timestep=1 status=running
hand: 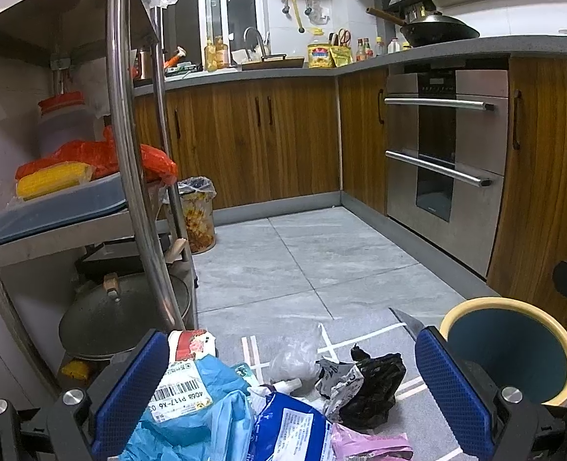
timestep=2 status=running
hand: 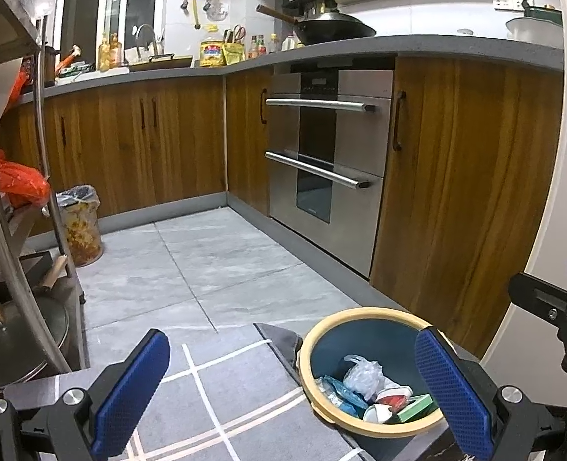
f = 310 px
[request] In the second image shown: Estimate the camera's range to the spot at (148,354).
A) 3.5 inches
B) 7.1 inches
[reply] A)
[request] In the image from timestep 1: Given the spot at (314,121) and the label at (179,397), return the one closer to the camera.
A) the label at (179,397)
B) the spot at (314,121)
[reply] A)
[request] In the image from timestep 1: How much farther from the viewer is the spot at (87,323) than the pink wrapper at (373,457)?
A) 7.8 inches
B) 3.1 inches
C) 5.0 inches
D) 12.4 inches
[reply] D)
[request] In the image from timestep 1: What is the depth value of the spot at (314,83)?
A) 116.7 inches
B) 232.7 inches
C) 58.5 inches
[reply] C)
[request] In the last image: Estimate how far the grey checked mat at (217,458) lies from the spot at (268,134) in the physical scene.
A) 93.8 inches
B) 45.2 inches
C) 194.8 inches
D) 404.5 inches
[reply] B)
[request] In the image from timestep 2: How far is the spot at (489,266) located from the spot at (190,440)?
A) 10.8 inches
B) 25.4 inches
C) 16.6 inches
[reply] B)
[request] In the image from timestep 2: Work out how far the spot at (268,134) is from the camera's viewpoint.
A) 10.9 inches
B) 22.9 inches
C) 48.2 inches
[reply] C)
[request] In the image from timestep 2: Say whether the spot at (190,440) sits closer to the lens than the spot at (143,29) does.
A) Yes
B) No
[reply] A)
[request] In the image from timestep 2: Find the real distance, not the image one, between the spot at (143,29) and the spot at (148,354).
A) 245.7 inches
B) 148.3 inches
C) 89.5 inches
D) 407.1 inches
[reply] C)
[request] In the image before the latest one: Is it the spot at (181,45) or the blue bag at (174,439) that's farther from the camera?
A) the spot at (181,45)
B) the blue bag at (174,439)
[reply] A)
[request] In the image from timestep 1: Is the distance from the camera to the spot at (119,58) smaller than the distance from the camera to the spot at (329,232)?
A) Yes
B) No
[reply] A)
